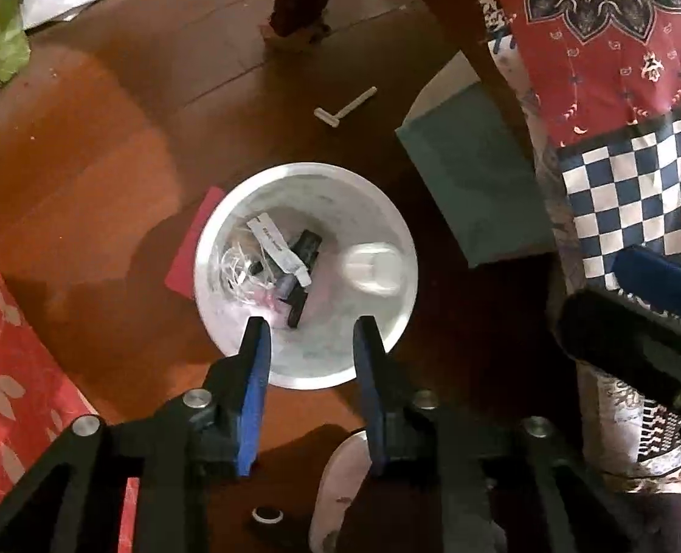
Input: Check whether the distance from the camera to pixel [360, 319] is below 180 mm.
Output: yes
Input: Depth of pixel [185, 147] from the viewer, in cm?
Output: about 43.6 cm
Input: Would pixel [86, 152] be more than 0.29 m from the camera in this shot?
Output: yes
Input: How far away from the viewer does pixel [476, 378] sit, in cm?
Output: about 59.0 cm
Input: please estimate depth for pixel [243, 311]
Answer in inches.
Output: about 17.1 in
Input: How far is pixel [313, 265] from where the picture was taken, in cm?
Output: about 46.0 cm
